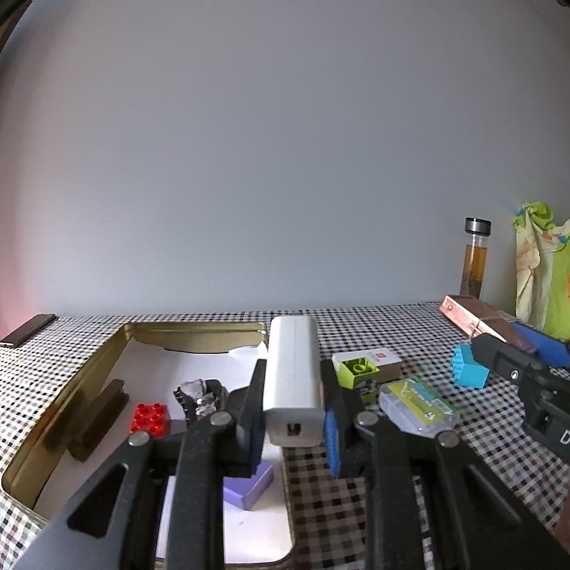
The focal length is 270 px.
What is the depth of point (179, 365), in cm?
30.5
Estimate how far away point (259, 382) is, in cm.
9.8
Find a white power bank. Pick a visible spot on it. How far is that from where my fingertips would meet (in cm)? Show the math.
Where the fingertips would meet: at (293, 369), depth ~ 13.1 cm
White power bank: at (293, 402), depth ~ 8.5 cm
Forward = object depth - fingertip depth = 8.5 - 13.1 = -4.6 cm
Right of the fingertips ~ 0.0 cm
Down from the fingertips ~ 0.0 cm
Straight-line distance = sqrt(forward**2 + right**2 + down**2) = sqrt((-4.6)**2 + 0.0**2 + 0.0**2) = 4.6 cm
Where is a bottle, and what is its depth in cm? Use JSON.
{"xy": [478, 228], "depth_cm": 45.9}
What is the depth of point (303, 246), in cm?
50.9
